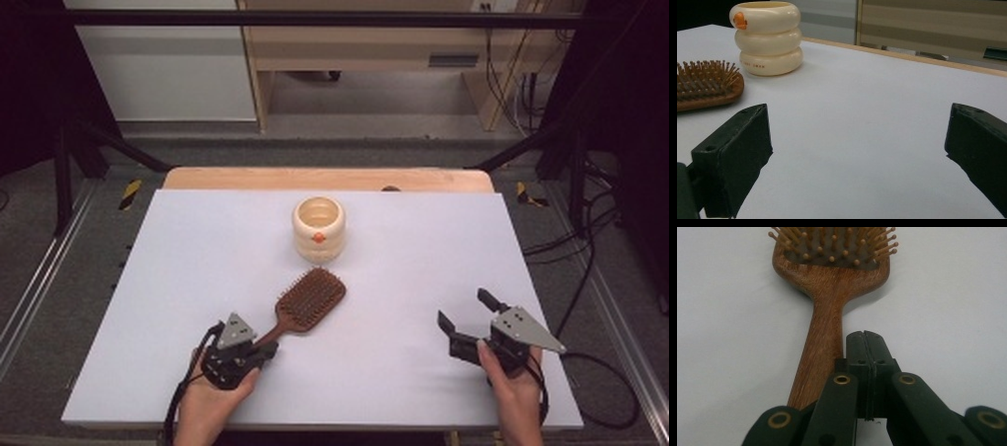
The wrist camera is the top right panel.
Prompt: Teleop here, how wide is the cup at x=766, y=37 so I can set the jaws? Give it in cm. Just the number.
Response: 9.6

Prompt: Report the depth value at the cup at x=766, y=37. Give it in cm. Just the number.
Response: 30.1

